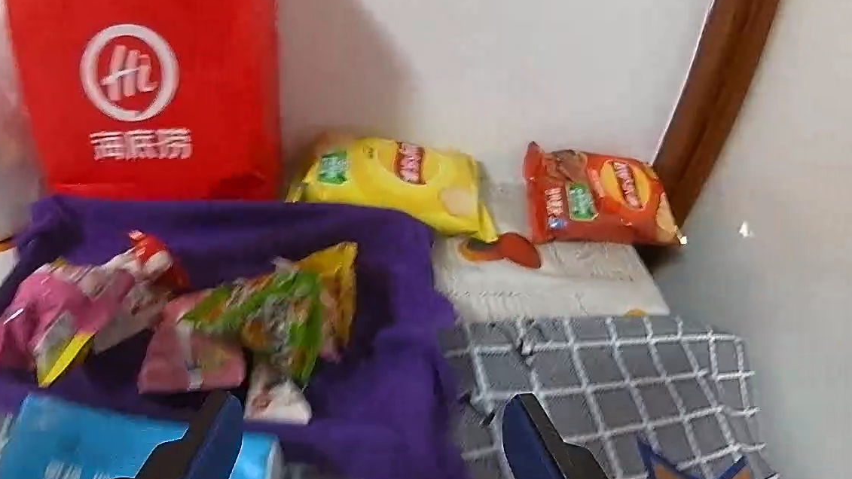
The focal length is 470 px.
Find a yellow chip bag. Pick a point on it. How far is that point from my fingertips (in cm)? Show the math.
Where the fingertips would meet: pixel (377, 408), depth ≈ 12.9 cm
Yellow chip bag: pixel (437, 187), depth ≈ 42.4 cm
Ahead = object depth - fingertip depth = 42.4 - 12.9 = 29.5 cm
Right of the fingertips ≈ 5.8 cm
Down from the fingertips ≈ -12.3 cm
Total distance = √(ahead² + right² + down²) = √(29.5² + 5.8² + (-12.3)²) = 32.5 cm
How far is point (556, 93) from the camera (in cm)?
44.8
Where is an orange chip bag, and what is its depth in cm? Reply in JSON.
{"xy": [579, 197], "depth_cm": 44.0}
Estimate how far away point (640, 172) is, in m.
0.46
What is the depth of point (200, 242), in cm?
37.6
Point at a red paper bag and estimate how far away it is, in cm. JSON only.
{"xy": [144, 37], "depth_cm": 28.3}
